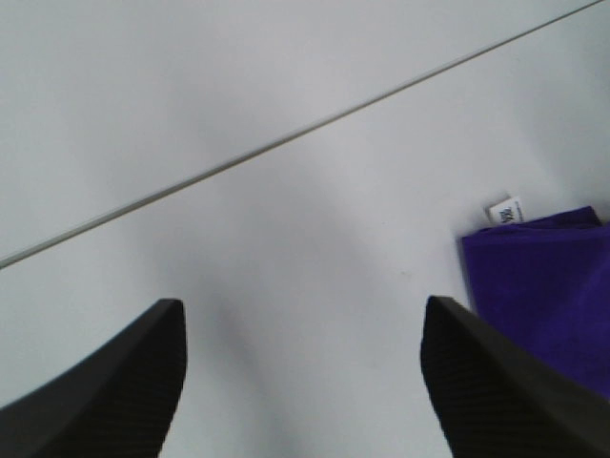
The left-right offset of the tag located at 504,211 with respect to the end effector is 158 millimeters right.
